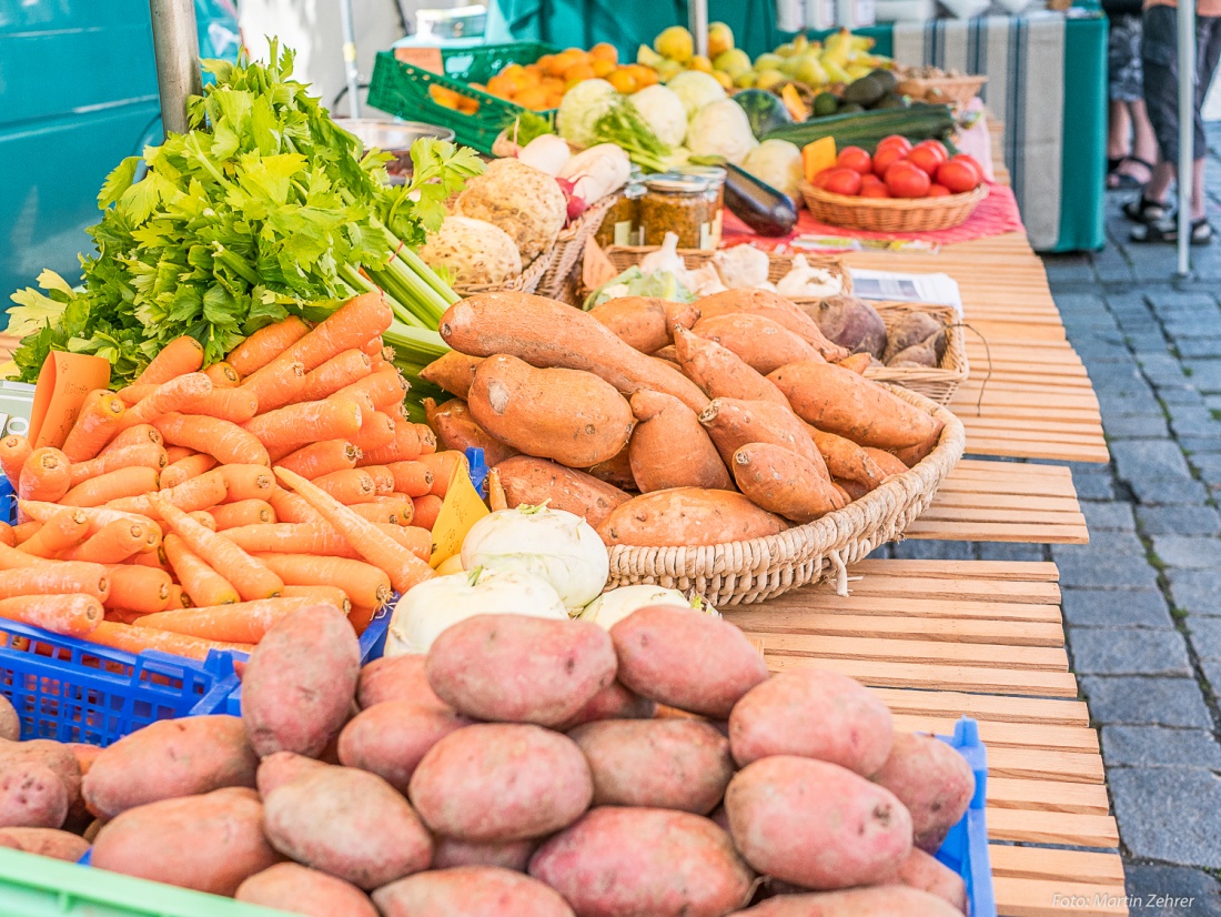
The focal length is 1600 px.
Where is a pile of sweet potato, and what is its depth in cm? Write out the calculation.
Position in the image: (669, 414)
Edge pixels: (420, 374), (932, 443)
Span in pixels = √((932 - 420)² + (443 - 374)²) = 517 px
Actual span ≈ 45.6 cm
Distance = focal length · actual span / span in pixels = 1600 · 45.6 / 517 = 141.1 cm
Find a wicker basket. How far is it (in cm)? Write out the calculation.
Position in the image: (801, 540)
Edge pixels: (608, 584), (960, 456)
Span in pixels = √((960 - 608)² + (584 - 456)²) = 375 px
Actual span ≈ 31.4 cm
Distance = focal length · actual span / span in pixels = 1600 · 31.4 / 375 = 134.0 cm
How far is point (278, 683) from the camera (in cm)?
97.7
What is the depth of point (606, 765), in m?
0.95
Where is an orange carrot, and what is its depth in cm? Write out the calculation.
Position in the image: (229, 618)
Edge pixels: (135, 625), (339, 606)
Span in pixels = √((339 - 135)² + (625 - 606)²) = 205 px
Actual span ≈ 15.4 cm
Distance = focal length · actual span / span in pixels = 1600 · 15.4 / 205 = 120.2 cm
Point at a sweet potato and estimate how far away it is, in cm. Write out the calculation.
Position in the image: (558, 343)
Edge pixels: (448, 309), (707, 400)
Span in pixels = √((707 - 448)² + (400 - 309)²) = 275 px
Actual span ≈ 24.3 cm
Distance = focal length · actual span / span in pixels = 1600 · 24.3 / 275 = 141.4 cm
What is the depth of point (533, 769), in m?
0.92
